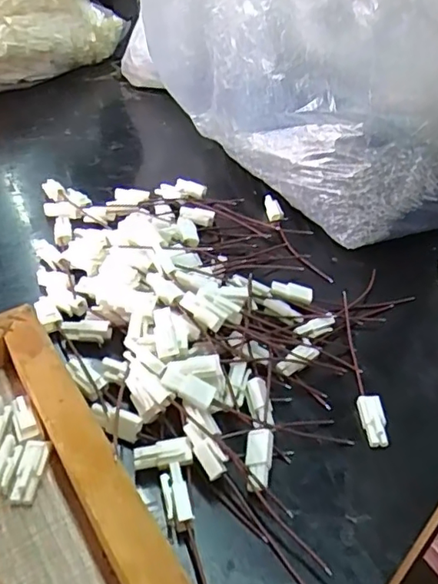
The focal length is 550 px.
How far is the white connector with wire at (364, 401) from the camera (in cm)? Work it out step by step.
Opposite edges: (343, 291), (386, 447)
Physical size: about 9.0 cm
Size in the image = sqrt((386 - 343)^2 + (447 - 291)^2) = 162 px
Distance = focal length * physical size / size in the image = 550 * 9.0 / 162 = 30.6 cm
